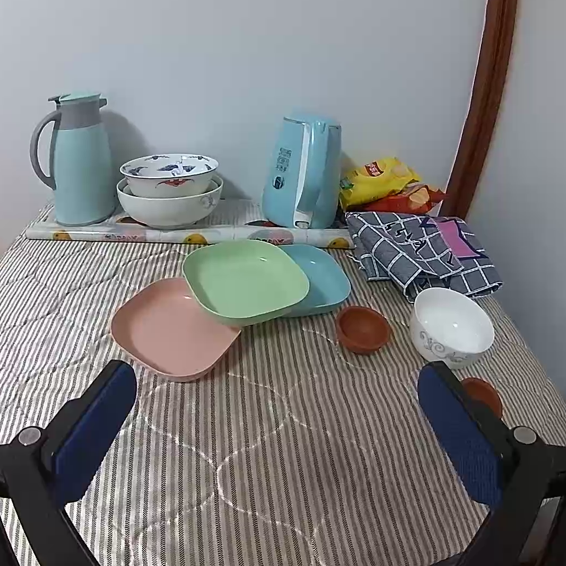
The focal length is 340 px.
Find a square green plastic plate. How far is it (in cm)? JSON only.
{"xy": [245, 281], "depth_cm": 44.1}
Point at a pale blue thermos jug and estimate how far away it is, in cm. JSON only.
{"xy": [75, 160], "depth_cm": 49.4}
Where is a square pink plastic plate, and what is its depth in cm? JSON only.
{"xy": [173, 328], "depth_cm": 39.5}
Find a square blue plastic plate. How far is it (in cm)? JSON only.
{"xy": [322, 278], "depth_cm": 50.6}
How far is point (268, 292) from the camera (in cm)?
42.5
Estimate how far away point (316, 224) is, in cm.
61.0
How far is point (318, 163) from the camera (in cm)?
50.4
